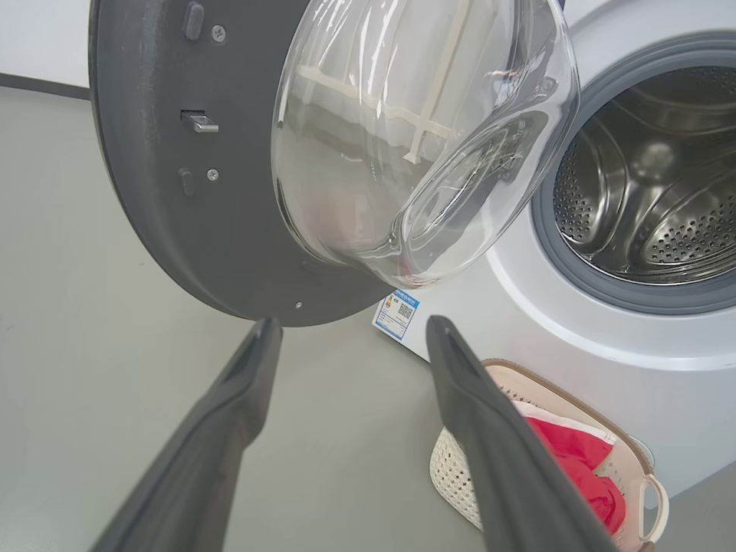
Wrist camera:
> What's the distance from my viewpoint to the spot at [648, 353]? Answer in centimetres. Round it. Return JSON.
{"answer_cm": 55}
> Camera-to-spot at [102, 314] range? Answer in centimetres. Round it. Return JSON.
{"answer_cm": 60}
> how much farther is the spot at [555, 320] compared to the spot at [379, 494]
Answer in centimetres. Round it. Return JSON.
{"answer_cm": 9}
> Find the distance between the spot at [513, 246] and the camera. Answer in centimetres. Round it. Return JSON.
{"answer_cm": 63}
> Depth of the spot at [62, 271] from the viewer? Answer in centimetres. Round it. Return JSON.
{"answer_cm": 63}
